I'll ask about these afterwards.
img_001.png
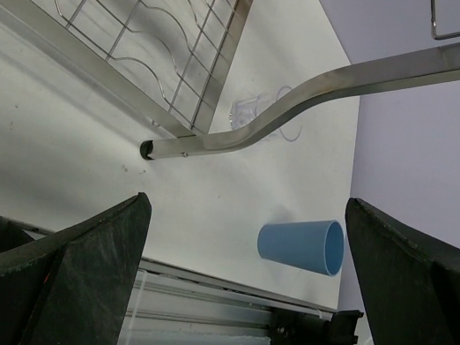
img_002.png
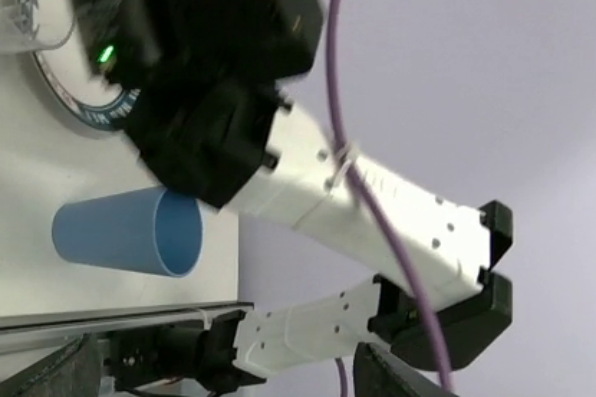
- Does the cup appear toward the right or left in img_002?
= left
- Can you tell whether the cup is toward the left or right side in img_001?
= right
